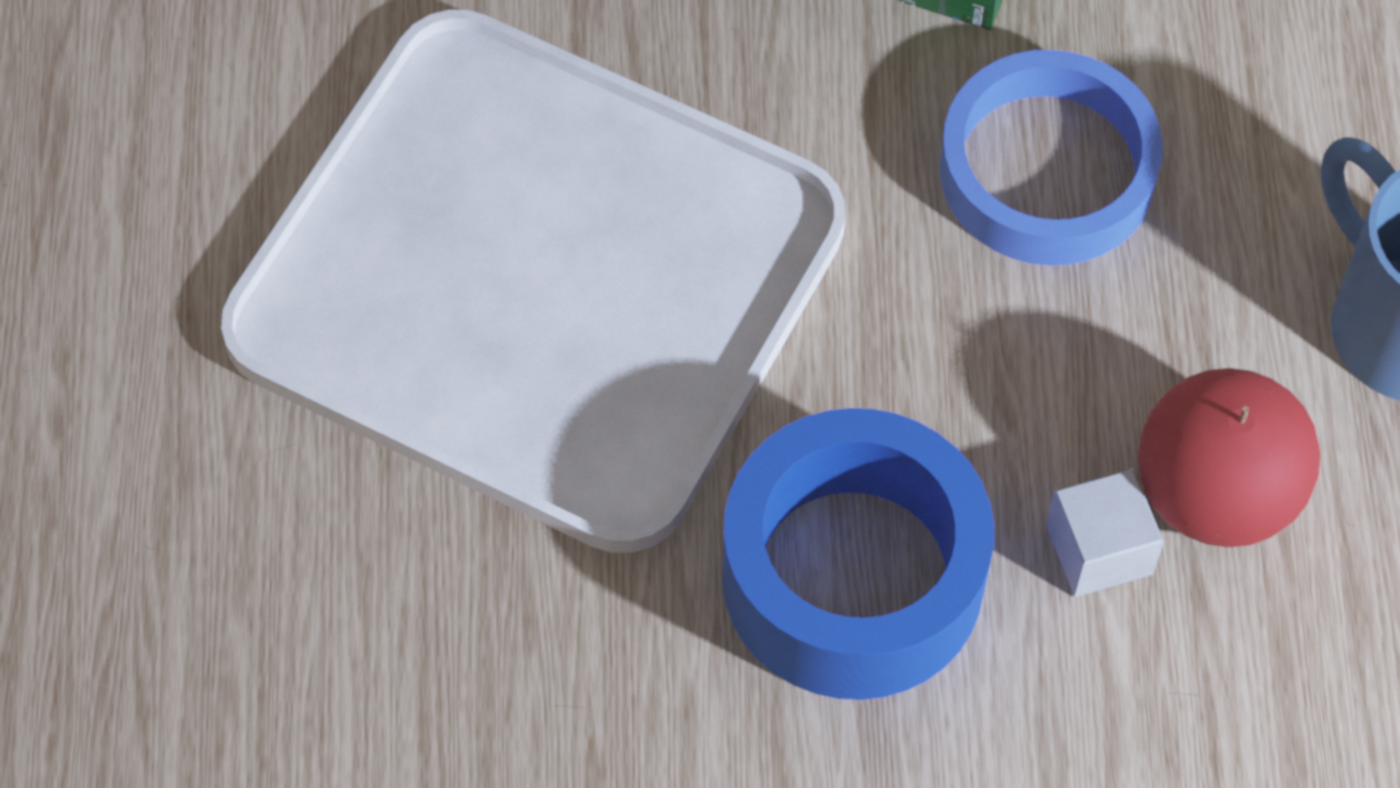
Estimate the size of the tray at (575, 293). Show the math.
Physical size ≈ 21.5 cm
Edge pixels: (314, 167), (760, 382)
Size in pixels = √((760 - 314)² + (382 - 167)²) = 495 px
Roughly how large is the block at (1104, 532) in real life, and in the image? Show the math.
Physical size ≈ 4.4 cm
Edge pixels: (1089, 481), (1119, 583)
Size in pixels = √((1119 - 1089)² + (583 - 481)²) = 106 px
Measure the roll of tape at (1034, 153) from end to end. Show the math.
Physical size ≈ 9.2 cm
Edge pixels: (944, 131), (1155, 183)
Size in pixels = √((1155 - 944)² + (183 - 131)²) = 217 px
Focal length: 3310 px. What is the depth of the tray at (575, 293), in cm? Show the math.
Depth = focal length · physical size / size in pixels = 3310 · 21.5 / 495 = 143.8 cm
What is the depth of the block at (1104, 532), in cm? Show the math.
Depth = focal length · physical size / size in pixels = 3310 · 4.4 / 106 = 137.4 cm
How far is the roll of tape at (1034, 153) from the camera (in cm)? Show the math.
Depth = focal length · physical size / size in pixels = 3310 · 9.2 / 217 = 140.3 cm
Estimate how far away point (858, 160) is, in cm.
143.2
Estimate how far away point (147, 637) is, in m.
1.329
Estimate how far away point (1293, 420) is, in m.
1.309
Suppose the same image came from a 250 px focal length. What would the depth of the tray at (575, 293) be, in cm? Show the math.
Depth = focal length · physical size / size in pixels = 250 · 21.5 / 495 = 10.9 cm
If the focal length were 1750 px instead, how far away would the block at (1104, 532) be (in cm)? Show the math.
Depth = focal length · physical size / size in pixels = 1750 · 4.4 / 106 = 72.6 cm
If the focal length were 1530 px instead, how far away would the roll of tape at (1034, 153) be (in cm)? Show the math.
Depth = focal length · physical size / size in pixels = 1530 · 9.2 / 217 = 64.9 cm
